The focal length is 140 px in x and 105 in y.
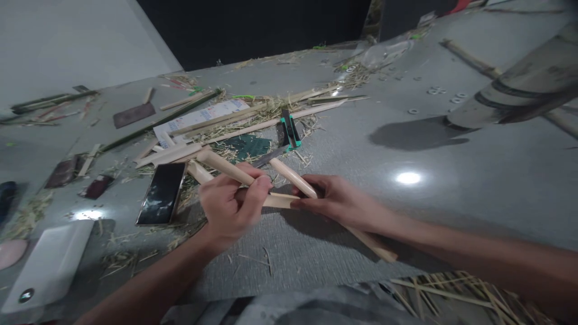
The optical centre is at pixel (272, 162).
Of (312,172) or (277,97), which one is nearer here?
(312,172)

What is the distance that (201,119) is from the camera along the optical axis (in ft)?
1.326

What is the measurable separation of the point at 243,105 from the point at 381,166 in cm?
40.9

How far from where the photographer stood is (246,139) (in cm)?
35.7

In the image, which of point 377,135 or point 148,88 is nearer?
point 377,135

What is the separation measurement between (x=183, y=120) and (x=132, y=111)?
0.244 m

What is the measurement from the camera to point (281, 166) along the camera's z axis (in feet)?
0.764

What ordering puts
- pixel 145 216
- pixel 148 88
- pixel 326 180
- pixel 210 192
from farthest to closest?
pixel 148 88 → pixel 145 216 → pixel 326 180 → pixel 210 192

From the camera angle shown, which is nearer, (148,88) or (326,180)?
(326,180)

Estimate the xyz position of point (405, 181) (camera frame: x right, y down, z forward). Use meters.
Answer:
(0.241, 0.045, 0.258)

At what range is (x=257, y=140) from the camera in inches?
13.80

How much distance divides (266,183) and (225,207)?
5.1cm

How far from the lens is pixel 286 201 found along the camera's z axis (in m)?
0.225

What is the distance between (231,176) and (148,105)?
2.044ft

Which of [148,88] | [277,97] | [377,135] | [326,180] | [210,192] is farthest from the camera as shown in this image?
[148,88]

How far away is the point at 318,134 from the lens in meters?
0.339

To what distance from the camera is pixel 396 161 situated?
0.282 metres

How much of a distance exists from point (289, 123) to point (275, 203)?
25.0 centimetres

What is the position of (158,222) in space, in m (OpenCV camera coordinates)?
(-0.213, 0.148, 0.264)

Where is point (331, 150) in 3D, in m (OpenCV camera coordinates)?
(0.130, -0.034, 0.312)

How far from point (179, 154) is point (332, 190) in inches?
13.81

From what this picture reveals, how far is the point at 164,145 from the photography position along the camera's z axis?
37.6 cm

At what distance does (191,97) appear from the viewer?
486 mm
